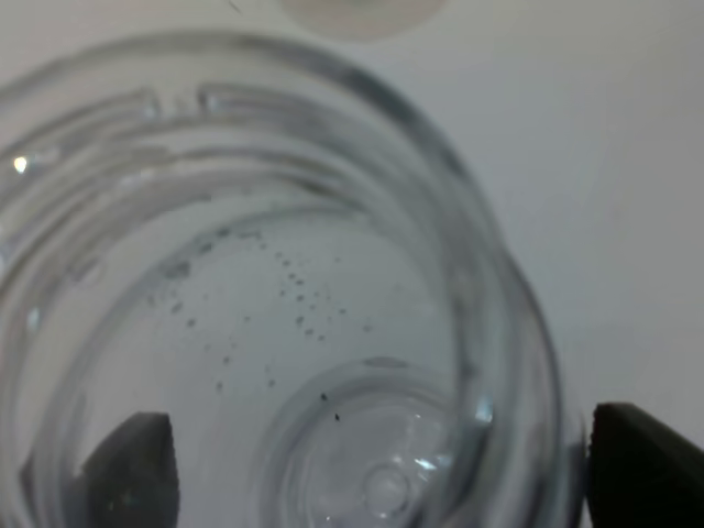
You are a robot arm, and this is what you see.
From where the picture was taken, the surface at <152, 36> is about 216 mm away.
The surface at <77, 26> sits 222 mm from the camera.
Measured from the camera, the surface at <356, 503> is 153 mm away.
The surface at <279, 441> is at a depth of 161 mm.
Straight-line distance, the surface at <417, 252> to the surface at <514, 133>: 43 mm.
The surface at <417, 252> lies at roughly 178 mm from the camera.
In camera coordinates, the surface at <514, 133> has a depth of 185 mm.
